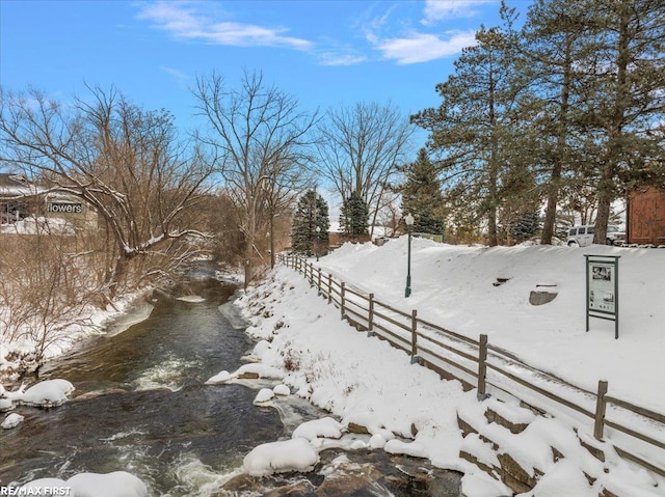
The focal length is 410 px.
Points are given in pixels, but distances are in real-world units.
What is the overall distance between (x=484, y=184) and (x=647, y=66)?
19.1ft

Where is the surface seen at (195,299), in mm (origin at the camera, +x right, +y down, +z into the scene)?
(-8431, 3142, 25062)

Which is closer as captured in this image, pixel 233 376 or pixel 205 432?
pixel 205 432

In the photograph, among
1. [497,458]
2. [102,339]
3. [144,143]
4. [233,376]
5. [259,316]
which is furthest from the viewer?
[144,143]

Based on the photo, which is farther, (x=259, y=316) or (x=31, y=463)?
(x=259, y=316)

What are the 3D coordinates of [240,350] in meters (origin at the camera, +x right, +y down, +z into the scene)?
(-3.20, 3.54, 14.13)

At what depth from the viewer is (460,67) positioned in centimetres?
1838

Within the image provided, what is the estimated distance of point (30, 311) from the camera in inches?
492

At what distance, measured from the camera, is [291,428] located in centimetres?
789

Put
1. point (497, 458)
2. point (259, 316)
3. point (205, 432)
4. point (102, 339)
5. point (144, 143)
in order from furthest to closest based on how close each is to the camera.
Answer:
point (144, 143), point (259, 316), point (102, 339), point (205, 432), point (497, 458)

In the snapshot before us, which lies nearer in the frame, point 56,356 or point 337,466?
point 337,466

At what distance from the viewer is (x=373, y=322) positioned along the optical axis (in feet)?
36.9

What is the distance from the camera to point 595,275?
29.8ft

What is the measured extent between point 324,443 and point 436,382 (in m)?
2.41

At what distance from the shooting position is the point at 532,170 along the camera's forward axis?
13.2 metres

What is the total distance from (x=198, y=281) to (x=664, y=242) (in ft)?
102

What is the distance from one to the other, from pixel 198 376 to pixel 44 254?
25.5 feet

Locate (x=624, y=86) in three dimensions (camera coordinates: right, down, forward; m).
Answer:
(7.93, -4.39, 11.01)

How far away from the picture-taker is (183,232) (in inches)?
905

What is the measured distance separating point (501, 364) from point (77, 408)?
347 inches

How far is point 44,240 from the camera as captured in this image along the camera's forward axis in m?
15.4

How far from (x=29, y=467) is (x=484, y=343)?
24.3 feet

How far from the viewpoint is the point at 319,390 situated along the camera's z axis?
9453 mm
